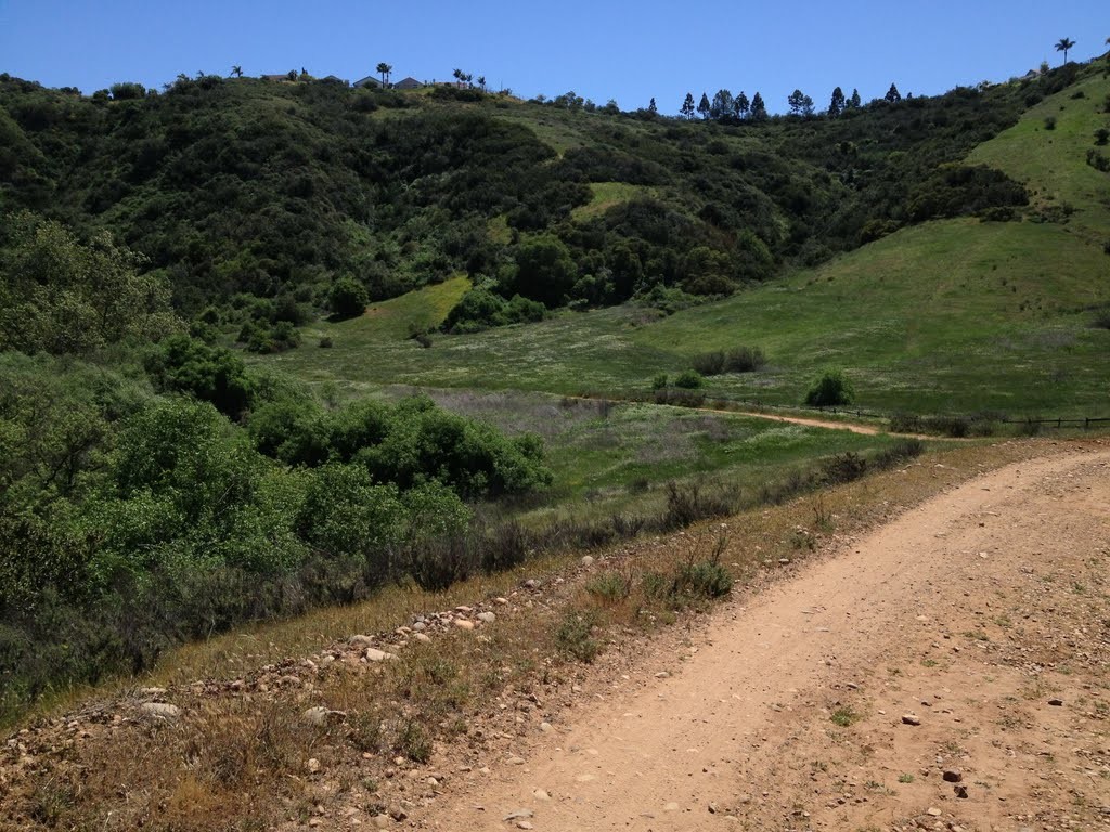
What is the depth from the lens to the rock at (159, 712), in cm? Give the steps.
Edges: (139, 708), (179, 712)
Actual size across the view ≈ 33.1 cm
Size in pixels = √((179 - 139)² + (712 - 708)²) = 40 px
Focal length ≈ 800 px
Depth = focal length · actual size / size in pixels = 800 · 33.1 / 40 = 662.0 cm
